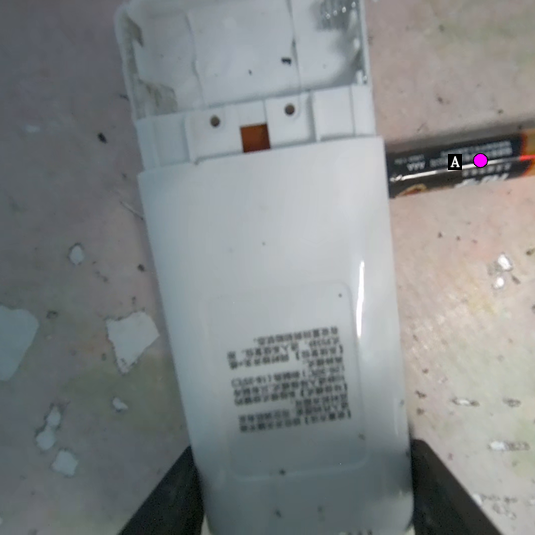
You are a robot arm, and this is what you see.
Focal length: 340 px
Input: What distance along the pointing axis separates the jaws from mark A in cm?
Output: ~1.7 cm
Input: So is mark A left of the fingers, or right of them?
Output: right
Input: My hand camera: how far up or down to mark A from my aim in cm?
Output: 7.2 cm up
